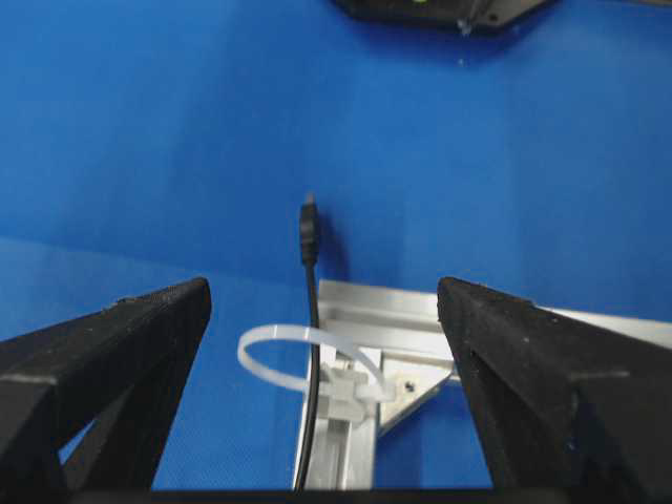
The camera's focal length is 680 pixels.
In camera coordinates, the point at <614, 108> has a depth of 37.9 cm.
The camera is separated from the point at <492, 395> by 13.0 cm.
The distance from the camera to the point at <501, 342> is 11.3 cm.
